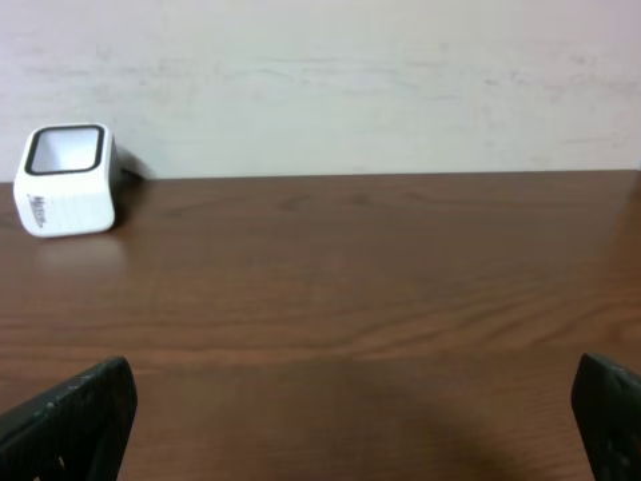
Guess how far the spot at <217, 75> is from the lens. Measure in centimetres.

53 centimetres

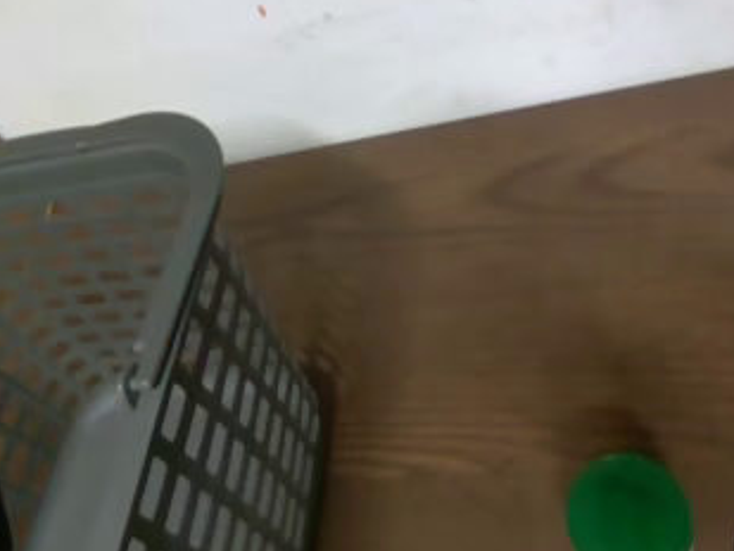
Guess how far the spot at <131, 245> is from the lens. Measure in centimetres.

50 centimetres

